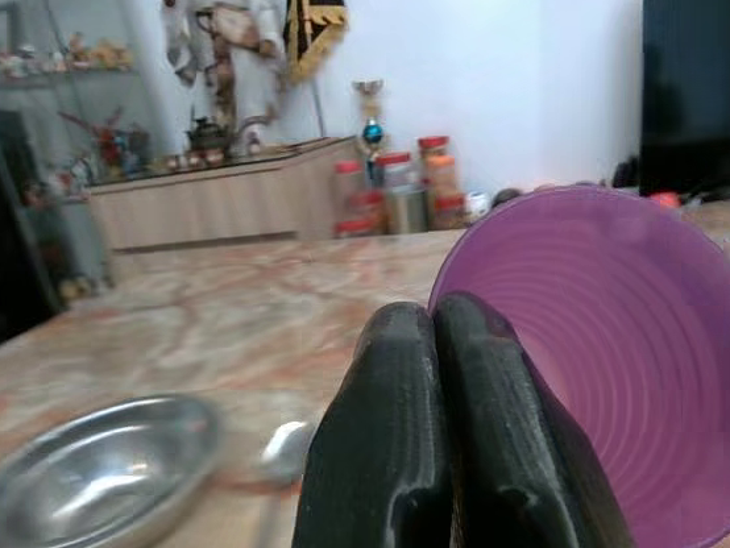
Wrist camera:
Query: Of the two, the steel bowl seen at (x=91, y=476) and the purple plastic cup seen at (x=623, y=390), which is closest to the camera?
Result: Should be the purple plastic cup.
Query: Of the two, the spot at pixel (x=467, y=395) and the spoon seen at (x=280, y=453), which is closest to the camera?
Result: Should be the spot at pixel (x=467, y=395).
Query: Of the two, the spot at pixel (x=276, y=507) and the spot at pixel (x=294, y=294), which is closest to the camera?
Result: Should be the spot at pixel (x=276, y=507).
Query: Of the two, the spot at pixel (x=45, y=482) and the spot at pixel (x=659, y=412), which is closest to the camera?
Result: Should be the spot at pixel (x=659, y=412).
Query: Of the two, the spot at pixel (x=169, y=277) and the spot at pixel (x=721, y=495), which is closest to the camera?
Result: Should be the spot at pixel (x=721, y=495).
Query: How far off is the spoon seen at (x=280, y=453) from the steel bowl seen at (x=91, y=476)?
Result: Around 0.137 meters, point to point.
